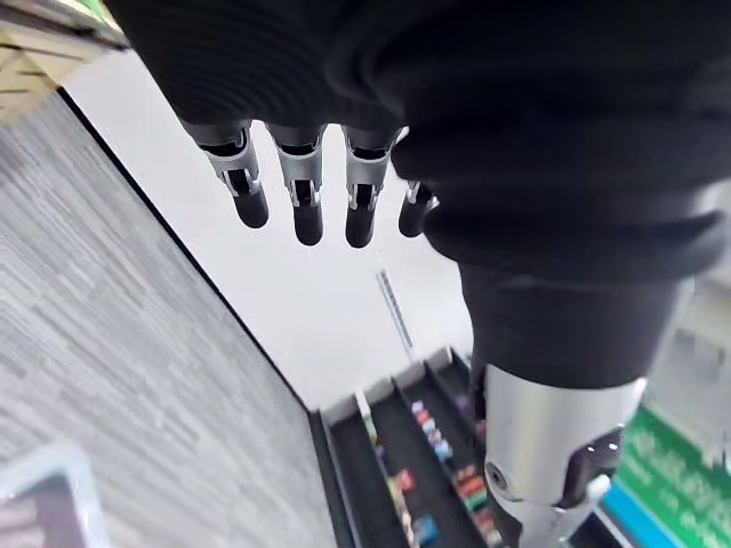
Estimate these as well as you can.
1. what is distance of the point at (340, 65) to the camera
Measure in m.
0.063 m
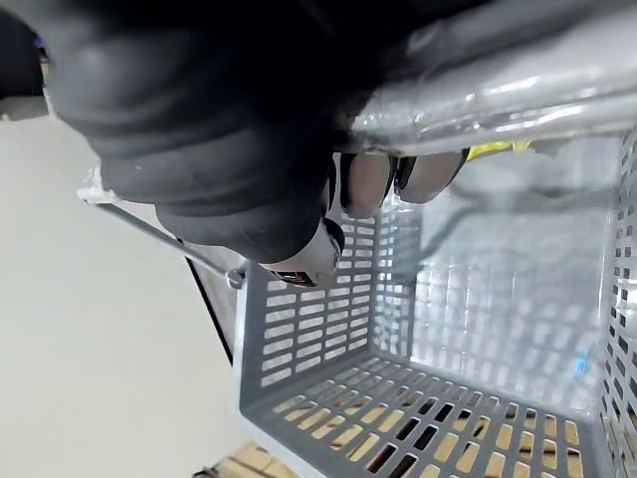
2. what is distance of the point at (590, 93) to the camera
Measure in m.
0.045 m
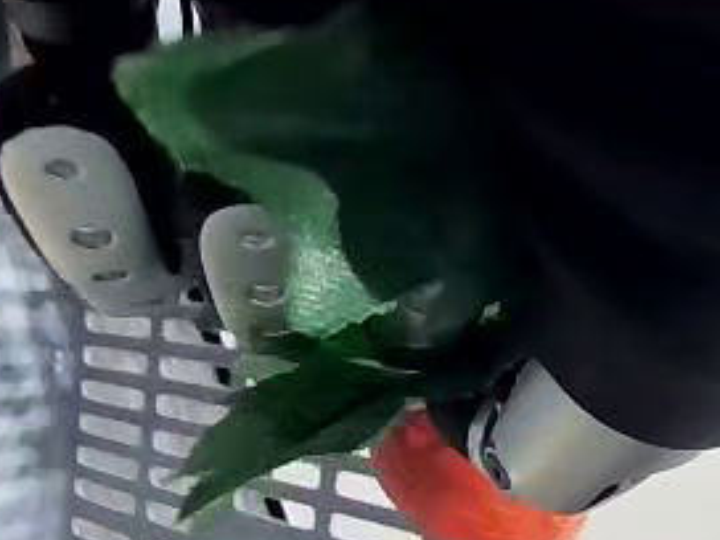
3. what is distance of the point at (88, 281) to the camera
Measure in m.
0.130 m
